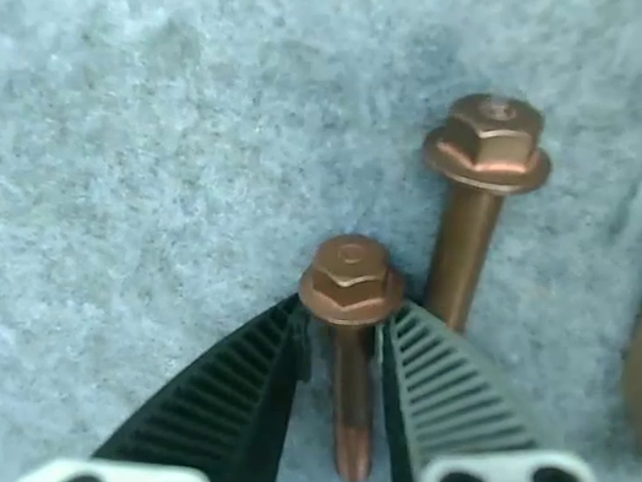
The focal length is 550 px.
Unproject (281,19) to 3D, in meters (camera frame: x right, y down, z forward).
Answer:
(-0.007, -0.037, 0.092)

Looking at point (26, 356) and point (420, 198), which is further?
point (26, 356)

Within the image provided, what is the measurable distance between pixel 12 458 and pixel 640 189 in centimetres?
17.9

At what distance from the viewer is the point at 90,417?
0.15 meters

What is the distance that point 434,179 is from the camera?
103 millimetres

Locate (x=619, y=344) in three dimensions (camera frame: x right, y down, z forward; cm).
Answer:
(6.3, 2.2, 11.7)

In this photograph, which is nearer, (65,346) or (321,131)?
(321,131)

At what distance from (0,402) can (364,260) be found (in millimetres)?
117

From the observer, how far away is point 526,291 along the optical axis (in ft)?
0.37

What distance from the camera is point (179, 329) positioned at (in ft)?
0.43

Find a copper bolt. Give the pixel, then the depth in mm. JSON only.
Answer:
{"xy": [351, 282], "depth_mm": 96}

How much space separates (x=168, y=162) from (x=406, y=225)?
0.05m

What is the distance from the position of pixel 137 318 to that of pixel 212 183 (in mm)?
42

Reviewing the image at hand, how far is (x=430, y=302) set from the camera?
10.9 cm

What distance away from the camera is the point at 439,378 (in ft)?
0.31

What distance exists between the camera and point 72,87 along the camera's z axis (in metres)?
0.10

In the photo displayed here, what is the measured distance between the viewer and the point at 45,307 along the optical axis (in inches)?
5.25

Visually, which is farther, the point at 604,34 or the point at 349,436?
the point at 349,436
